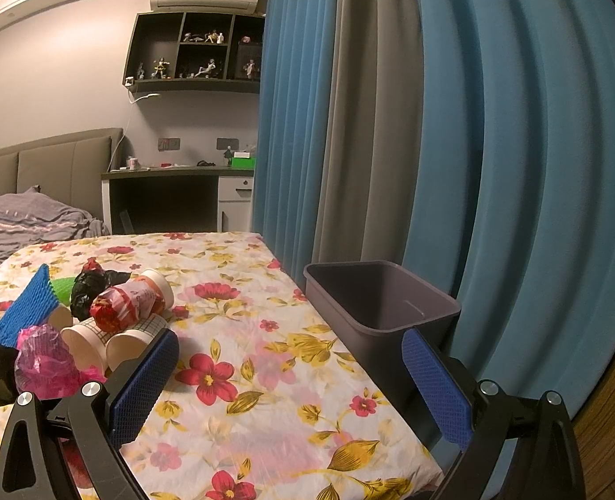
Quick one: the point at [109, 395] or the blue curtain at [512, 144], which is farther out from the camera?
The blue curtain at [512, 144] is further.

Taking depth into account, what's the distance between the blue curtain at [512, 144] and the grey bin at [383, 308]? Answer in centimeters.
It's about 45.0 cm.

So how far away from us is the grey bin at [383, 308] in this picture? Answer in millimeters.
I'd say 619 mm.

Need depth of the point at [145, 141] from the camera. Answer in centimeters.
The point at [145, 141] sits about 170.7 cm away.

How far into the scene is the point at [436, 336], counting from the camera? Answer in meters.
Depth: 0.411 m.

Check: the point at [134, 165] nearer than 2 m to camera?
yes

